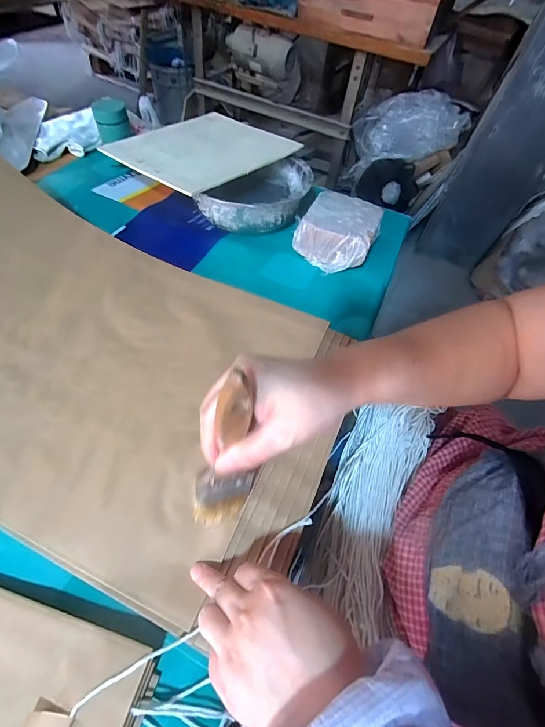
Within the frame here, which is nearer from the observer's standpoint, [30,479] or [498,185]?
[30,479]

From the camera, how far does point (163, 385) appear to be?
1.239 feet

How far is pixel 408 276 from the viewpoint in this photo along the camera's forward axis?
1.637 metres

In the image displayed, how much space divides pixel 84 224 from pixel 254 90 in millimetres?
1930

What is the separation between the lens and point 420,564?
0.321m

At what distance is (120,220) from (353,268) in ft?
1.363

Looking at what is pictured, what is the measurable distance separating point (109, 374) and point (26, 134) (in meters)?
0.749

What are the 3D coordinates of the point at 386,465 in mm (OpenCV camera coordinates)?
(143, 129, 426)

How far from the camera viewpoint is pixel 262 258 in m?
0.554

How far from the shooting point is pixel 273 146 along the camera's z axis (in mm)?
627

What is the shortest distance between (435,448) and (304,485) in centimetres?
21.1

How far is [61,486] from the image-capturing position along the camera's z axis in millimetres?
296

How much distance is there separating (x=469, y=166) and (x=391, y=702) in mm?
1626

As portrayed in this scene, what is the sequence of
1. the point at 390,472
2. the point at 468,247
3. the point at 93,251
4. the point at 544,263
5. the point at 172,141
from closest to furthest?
1. the point at 390,472
2. the point at 93,251
3. the point at 172,141
4. the point at 544,263
5. the point at 468,247

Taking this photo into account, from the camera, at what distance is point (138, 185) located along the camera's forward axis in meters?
0.649

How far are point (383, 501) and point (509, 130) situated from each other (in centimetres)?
137.4

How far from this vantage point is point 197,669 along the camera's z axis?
254mm

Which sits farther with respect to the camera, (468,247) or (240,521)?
(468,247)

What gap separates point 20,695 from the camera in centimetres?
22.1

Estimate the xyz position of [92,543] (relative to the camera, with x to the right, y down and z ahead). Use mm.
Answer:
(-148, 148, 271)

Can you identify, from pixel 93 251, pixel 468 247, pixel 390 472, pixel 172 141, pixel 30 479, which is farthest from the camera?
pixel 468 247

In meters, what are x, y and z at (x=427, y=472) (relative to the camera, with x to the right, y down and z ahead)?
(0.183, 0.130, 0.401)

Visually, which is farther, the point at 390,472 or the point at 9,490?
the point at 390,472
